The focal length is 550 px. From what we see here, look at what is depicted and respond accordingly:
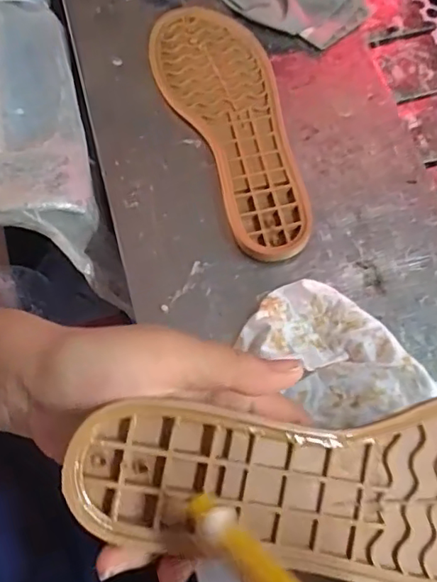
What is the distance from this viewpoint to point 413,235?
0.403 metres

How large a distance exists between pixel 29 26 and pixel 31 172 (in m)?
0.162

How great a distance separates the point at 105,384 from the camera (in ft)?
0.661

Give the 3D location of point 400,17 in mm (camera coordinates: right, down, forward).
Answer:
(163, -244, 515)

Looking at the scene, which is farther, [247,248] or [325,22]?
[325,22]

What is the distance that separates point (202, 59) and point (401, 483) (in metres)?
0.366

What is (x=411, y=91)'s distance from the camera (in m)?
0.488

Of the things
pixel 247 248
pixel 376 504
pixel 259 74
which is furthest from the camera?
pixel 259 74

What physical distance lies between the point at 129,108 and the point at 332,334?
24.6cm

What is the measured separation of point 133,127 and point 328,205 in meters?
0.165

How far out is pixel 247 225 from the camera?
400mm

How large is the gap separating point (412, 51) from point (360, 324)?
0.933 feet

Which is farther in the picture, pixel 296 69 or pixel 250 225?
pixel 296 69

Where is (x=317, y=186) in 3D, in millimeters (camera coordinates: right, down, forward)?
(74, -77, 419)

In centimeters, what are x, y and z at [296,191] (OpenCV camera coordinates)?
(5.7, -7.1, 40.8)

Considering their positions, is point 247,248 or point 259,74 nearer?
point 247,248

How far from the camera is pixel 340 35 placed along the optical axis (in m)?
0.475

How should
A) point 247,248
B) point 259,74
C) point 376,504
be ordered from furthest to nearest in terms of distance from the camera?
point 259,74
point 247,248
point 376,504

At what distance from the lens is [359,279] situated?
0.392 metres

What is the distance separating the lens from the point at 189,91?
17.76 inches

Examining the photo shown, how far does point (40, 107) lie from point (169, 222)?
5.99 inches

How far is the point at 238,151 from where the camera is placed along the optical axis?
16.72 inches

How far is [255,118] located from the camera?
43.7 centimetres
